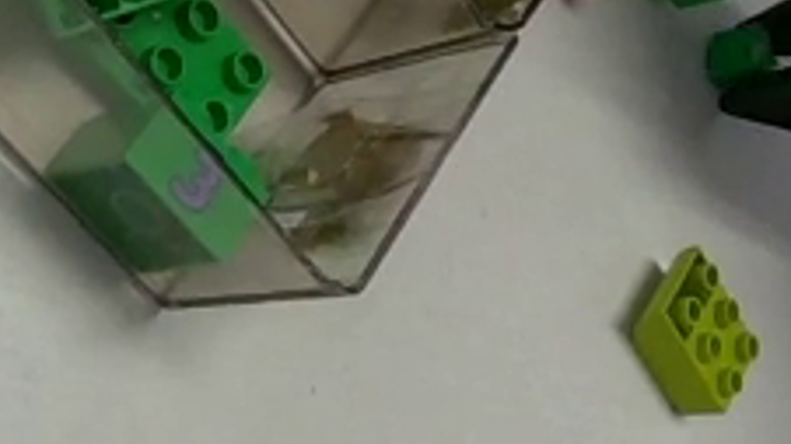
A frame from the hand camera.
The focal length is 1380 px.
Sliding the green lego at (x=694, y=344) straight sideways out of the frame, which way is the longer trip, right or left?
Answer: left
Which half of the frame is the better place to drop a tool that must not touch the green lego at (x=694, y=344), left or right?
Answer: left
